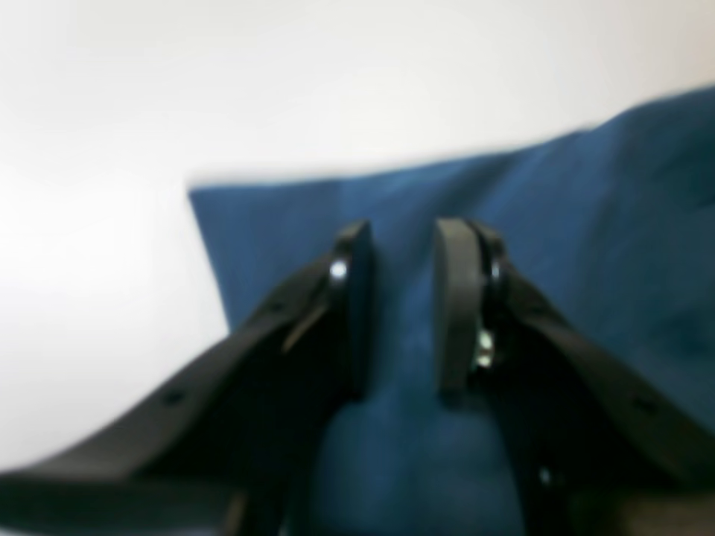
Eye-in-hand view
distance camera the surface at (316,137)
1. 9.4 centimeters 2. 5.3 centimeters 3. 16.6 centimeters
3

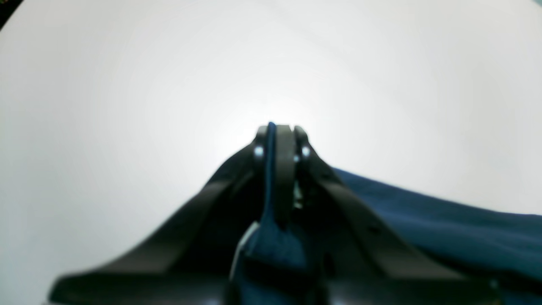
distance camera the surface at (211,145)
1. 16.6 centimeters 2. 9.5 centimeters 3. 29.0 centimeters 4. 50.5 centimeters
1

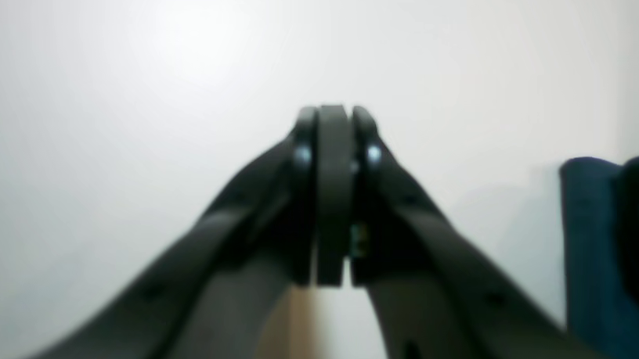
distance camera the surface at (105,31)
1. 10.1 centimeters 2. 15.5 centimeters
2

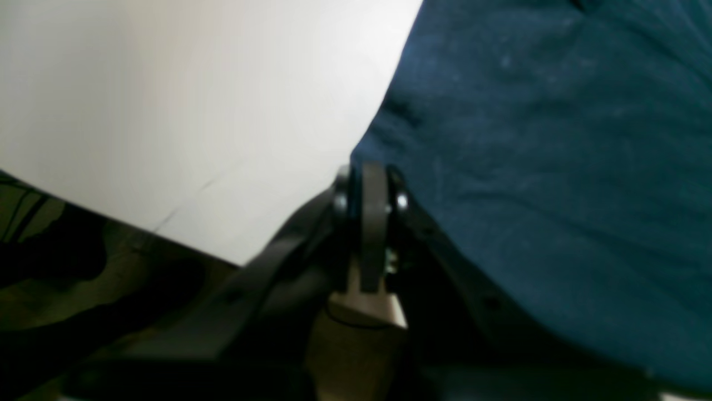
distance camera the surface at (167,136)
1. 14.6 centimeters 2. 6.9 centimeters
1

